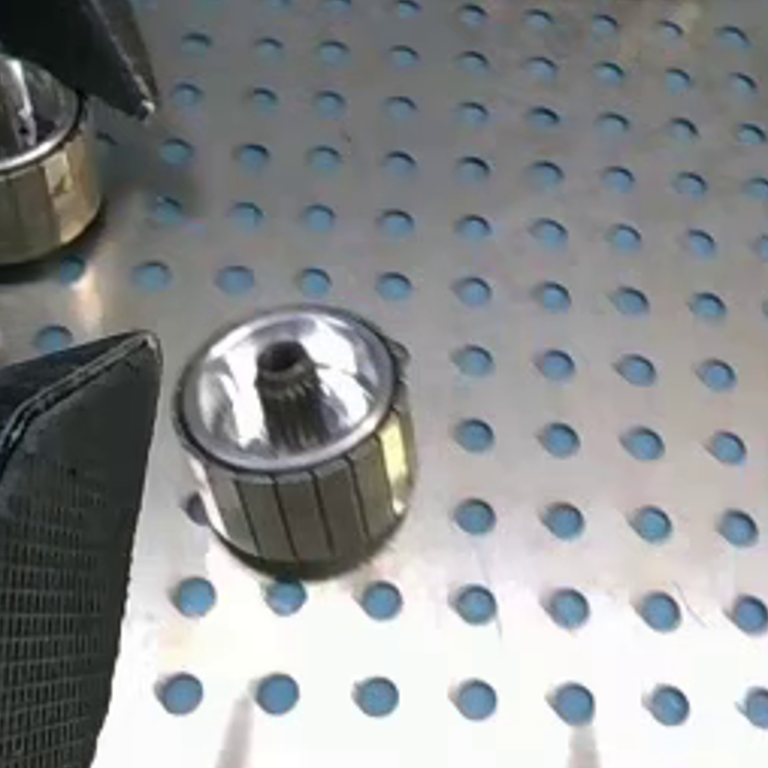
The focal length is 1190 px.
The picture puts the ridged silver roller at (x=297, y=430) at a depth of 17.7 centimetres.
The width of the ridged silver roller at (x=297, y=430) is 3.4 centimetres.
